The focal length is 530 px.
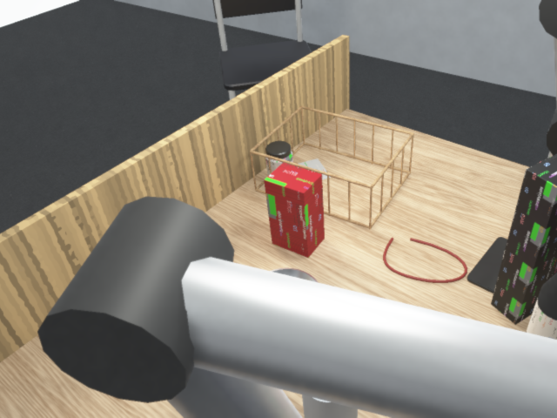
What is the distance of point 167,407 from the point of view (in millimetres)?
815

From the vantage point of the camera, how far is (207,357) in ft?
1.161

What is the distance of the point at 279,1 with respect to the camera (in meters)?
2.510

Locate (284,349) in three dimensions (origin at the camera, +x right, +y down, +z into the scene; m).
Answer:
(0.004, 0.091, 0.340)

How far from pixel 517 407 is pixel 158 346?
22.6cm

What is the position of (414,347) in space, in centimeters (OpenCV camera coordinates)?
(8.7, 8.9, 33.3)

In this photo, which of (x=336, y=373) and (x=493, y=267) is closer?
(x=336, y=373)

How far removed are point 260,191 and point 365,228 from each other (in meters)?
0.263

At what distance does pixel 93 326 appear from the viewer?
1.085ft

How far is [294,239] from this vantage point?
102.4 centimetres

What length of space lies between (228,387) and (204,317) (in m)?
0.090

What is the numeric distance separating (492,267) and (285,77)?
2.023 ft

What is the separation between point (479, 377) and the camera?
32.4 cm

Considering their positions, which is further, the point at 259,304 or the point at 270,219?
the point at 270,219

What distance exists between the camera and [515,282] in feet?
2.712

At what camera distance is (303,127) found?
51.84 inches
